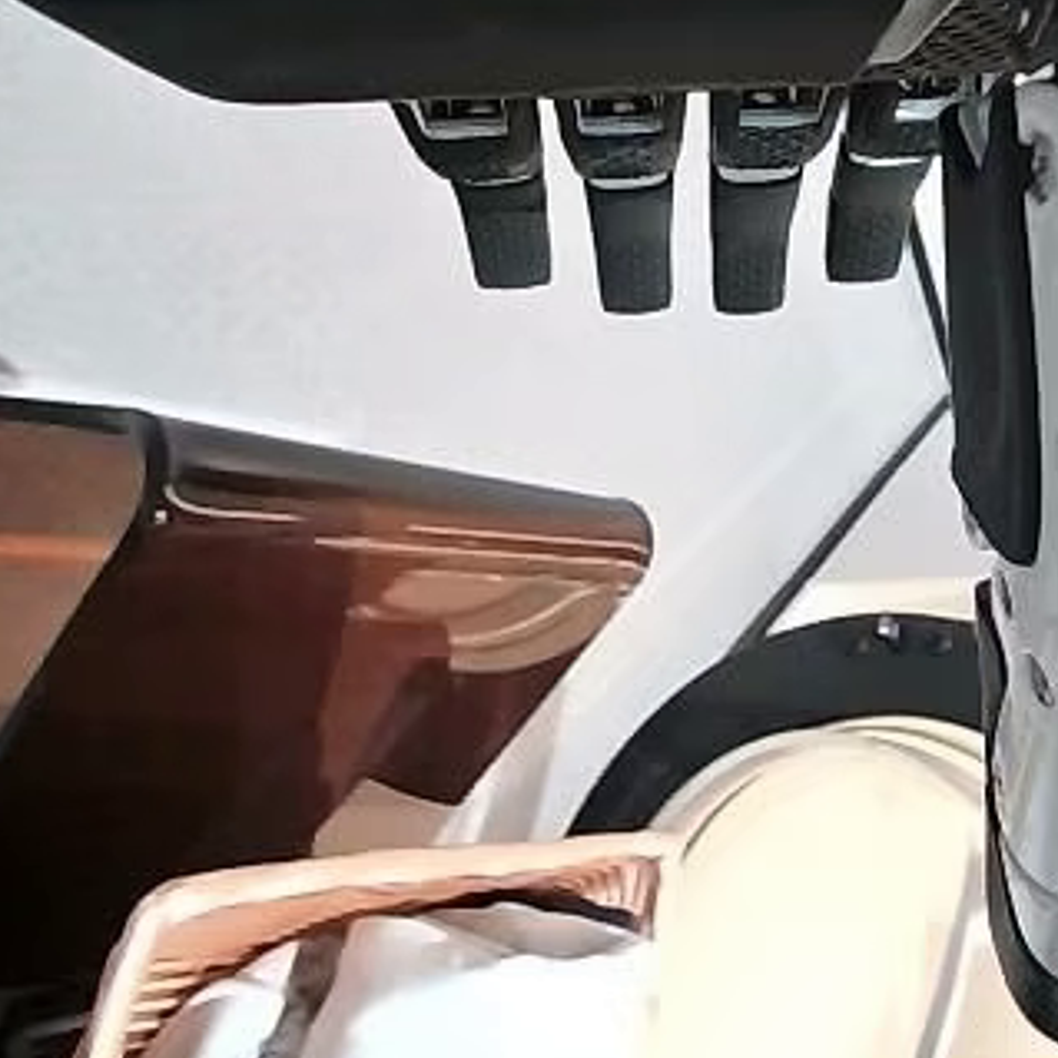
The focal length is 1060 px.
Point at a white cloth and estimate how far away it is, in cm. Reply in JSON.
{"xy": [472, 1039], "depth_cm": 32.6}
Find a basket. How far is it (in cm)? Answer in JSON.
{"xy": [207, 923], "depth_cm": 32.2}
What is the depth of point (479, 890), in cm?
40.3
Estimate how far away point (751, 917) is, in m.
0.54
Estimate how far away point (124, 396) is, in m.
0.68
